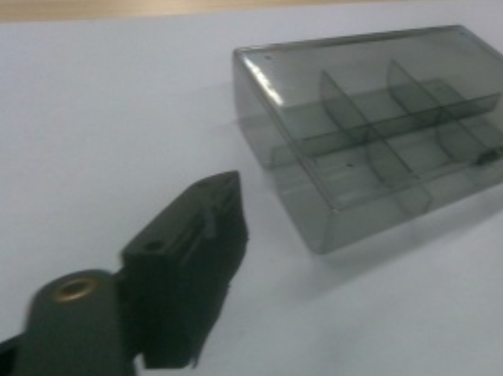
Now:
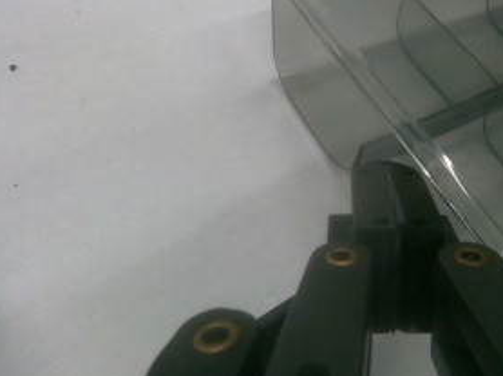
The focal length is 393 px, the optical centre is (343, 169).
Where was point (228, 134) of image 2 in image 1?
[376, 287]
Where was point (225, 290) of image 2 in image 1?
out of view
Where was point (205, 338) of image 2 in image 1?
on the gripper
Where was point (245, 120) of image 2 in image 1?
[385, 275]
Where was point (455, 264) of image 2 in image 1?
on the gripper
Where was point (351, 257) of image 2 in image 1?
on the gripper
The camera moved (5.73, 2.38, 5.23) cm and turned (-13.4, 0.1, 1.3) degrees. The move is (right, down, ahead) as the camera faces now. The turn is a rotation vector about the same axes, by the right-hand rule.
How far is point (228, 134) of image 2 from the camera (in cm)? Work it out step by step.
Same point in image 1: (376, 287)
Lens distortion: small
Without the rotation = (376, 287) rotated by (13.4, -0.1, -1.3) degrees = (376, 191)
Parallax in x = 376 − 228 = 148 px
Pixels from centre = 376 − 343 = 33 px
Depth = (focal length × move right − pixels from centre × move ahead) ÷ parallax = (393 × 5.73 − 33 × 5.23) ÷ 148 = (2251.89 − 172.59) ÷ 148 = 2079.3 ÷ 148 = 14.0 cm
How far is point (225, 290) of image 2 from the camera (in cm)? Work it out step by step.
Same point in image 1: out of view, so can't triangulate
Depth by eye ≈ 11.3 cm
